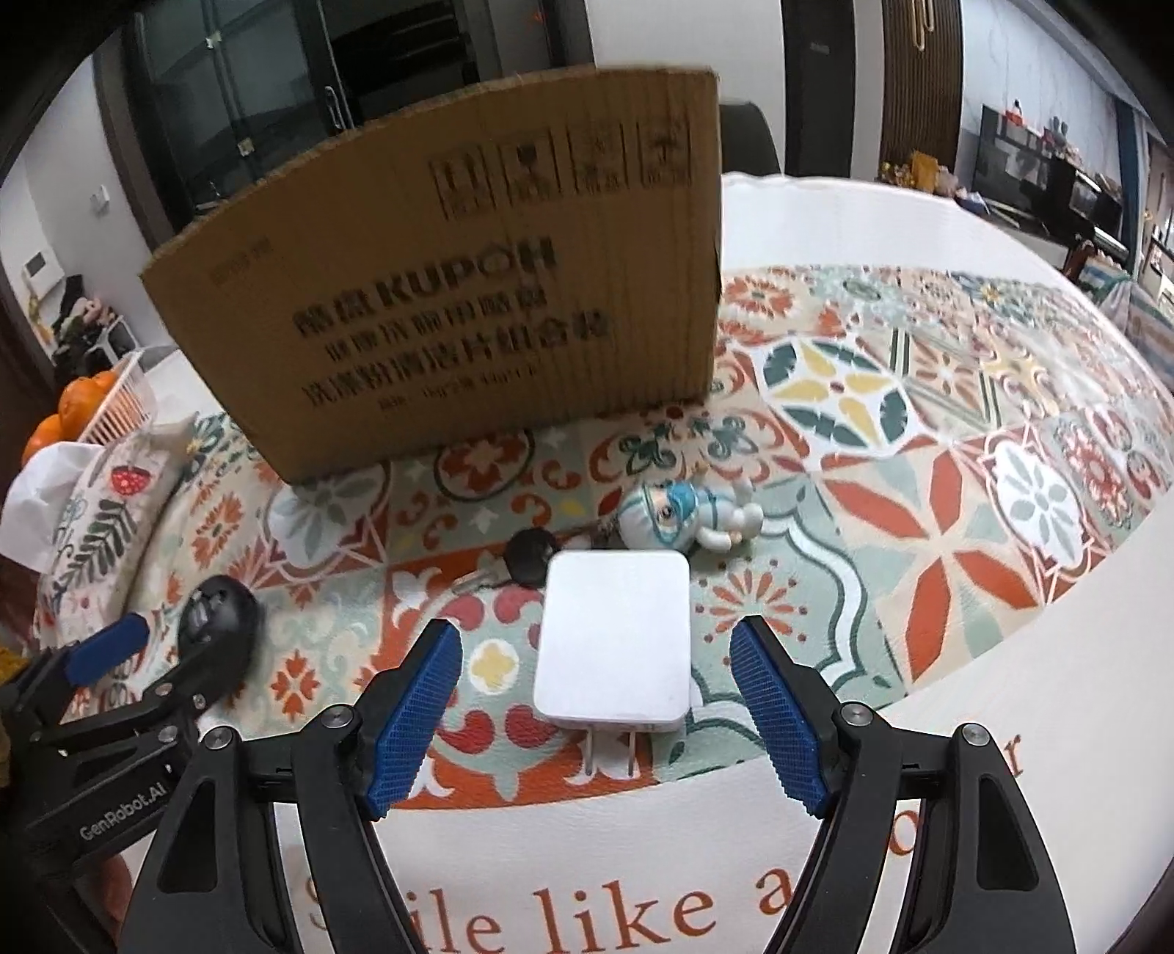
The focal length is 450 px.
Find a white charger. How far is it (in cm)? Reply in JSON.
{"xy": [613, 630], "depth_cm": 12.6}
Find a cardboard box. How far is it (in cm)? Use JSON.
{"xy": [503, 256], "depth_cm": 13.3}
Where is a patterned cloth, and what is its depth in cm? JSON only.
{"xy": [947, 445], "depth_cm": 17.5}
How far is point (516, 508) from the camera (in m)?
0.184
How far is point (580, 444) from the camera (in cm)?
20.1
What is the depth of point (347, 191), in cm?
10.0
